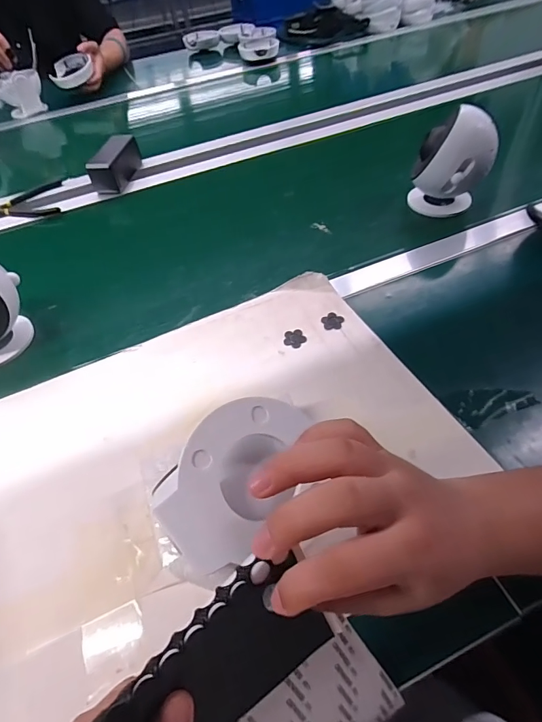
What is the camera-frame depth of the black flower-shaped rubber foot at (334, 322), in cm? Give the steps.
Opposite edges: (320, 320), (344, 320)
Real size across the line of sight ≈ 2.9 cm
Size in the image = 344 − 320 = 24 px
Focal length ≈ 400 px
Distance from the camera = focal length × real size / size in the image = 400 × 2.9 / 24 = 48.3 cm
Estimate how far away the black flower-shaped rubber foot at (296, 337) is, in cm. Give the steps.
Opposite edges: (283, 339), (307, 339)
Real size across the line of sight ≈ 2.8 cm
Size in the image = 307 − 283 = 24 px
Distance from the camera = focal length × real size / size in the image = 400 × 2.8 / 24 = 46.7 cm
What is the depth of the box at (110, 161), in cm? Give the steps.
Opposite edges: (114, 135), (114, 194)
Real size across the line of sight ≈ 11.1 cm
Size in the image = 194 − 135 = 59 px
Distance from the camera = focal length × real size / size in the image = 400 × 11.1 / 59 = 75.3 cm
